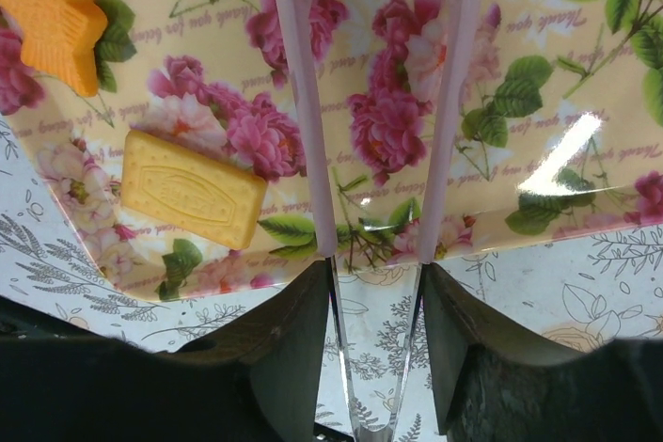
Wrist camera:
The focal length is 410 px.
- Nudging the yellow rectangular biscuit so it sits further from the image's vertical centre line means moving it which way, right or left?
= left
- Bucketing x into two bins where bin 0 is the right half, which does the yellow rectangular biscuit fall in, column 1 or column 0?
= column 1
